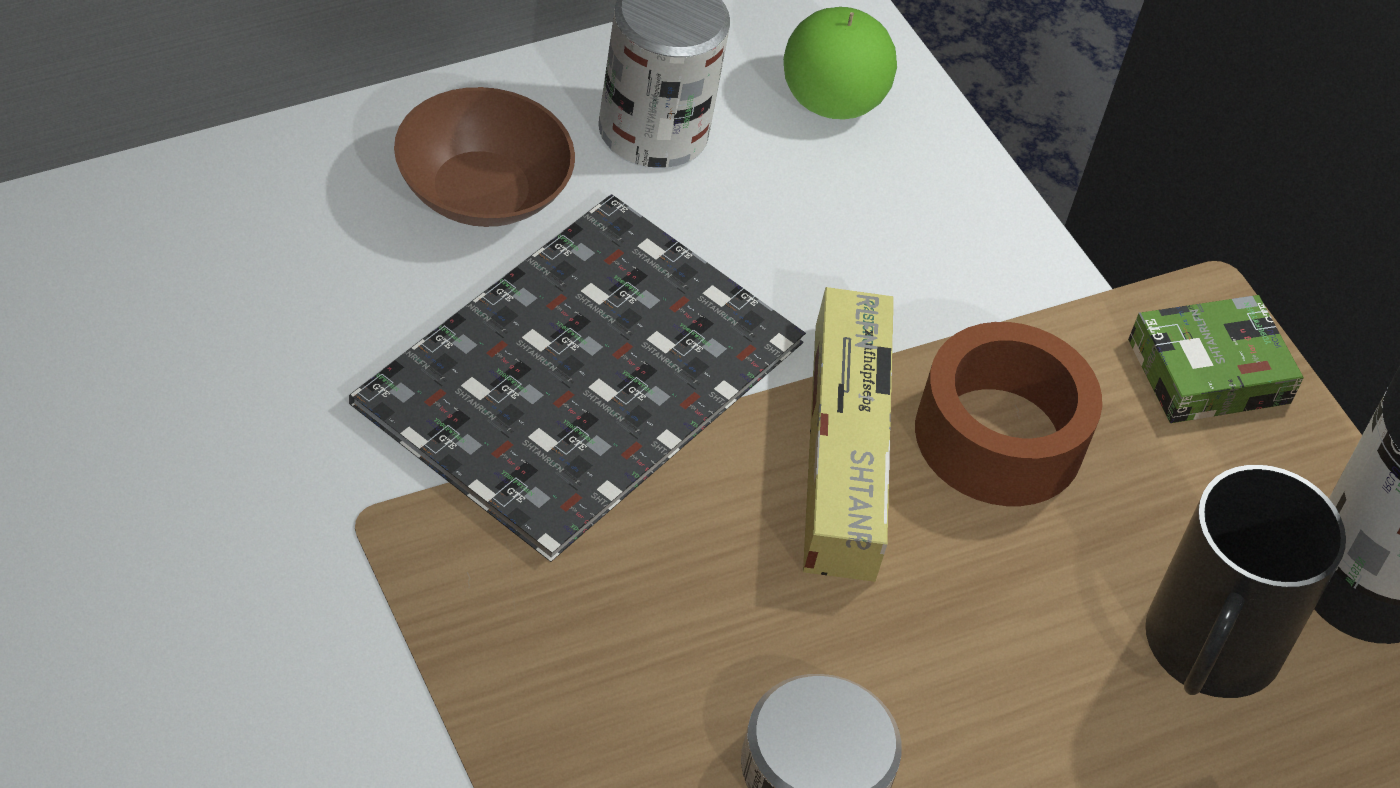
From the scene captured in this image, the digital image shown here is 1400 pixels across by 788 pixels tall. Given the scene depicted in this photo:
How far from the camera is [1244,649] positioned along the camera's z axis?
1.478 metres

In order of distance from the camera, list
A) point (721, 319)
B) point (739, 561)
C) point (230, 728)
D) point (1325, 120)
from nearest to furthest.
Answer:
point (230, 728) < point (739, 561) < point (721, 319) < point (1325, 120)

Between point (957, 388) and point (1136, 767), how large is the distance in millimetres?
272

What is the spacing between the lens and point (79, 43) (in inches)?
62.45

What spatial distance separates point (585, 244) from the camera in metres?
1.660

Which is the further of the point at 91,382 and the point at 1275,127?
the point at 1275,127

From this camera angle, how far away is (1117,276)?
7.529ft

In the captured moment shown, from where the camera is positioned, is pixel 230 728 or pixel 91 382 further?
pixel 91 382

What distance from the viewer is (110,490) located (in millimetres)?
1508

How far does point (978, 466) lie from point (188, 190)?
1.734 feet

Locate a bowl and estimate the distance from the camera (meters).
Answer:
[484,155], 1.707 meters

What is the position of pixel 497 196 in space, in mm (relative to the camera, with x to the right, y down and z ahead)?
(-130, -127, 1686)

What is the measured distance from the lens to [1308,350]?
2078 mm

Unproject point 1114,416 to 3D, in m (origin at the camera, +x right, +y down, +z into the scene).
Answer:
(0.260, 0.014, 1.641)

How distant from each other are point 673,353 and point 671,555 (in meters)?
0.146

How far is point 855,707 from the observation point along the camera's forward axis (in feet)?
4.717

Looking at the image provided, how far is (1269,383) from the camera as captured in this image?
5.377ft

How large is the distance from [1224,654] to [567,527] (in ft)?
1.254

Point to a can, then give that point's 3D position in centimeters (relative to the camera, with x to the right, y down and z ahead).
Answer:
[662, 79], at (-2.4, -19.9, 165.7)
